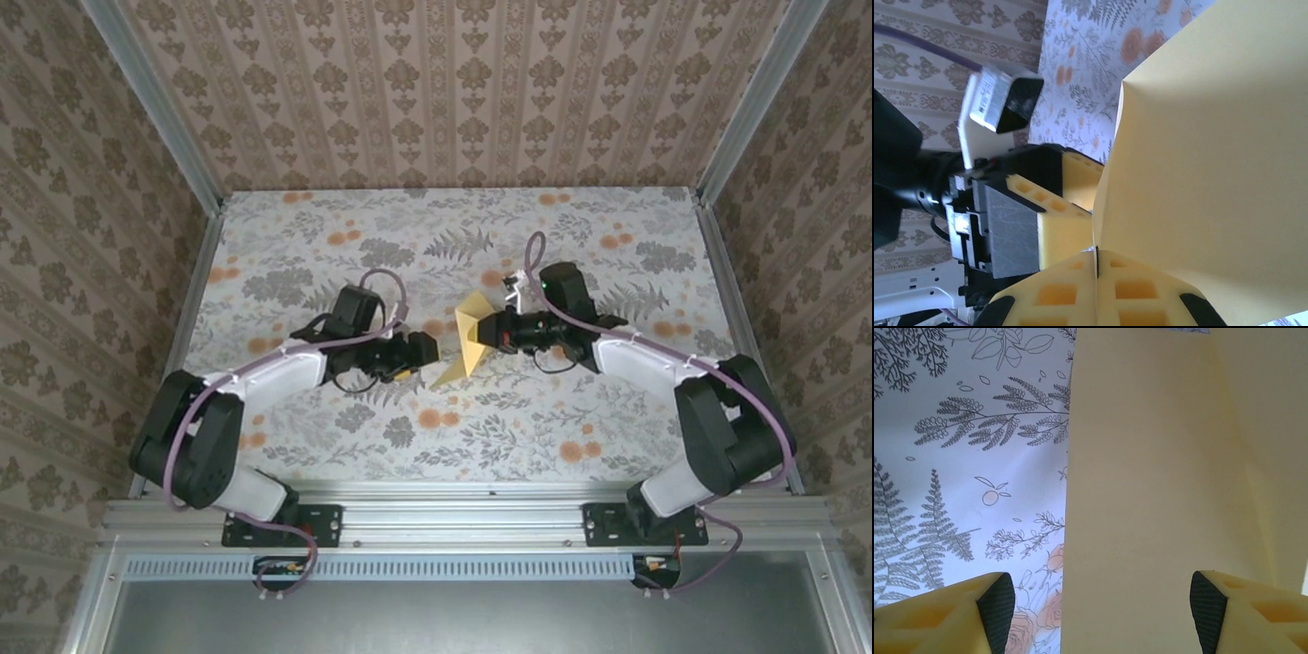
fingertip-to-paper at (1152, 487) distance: 0.119 m
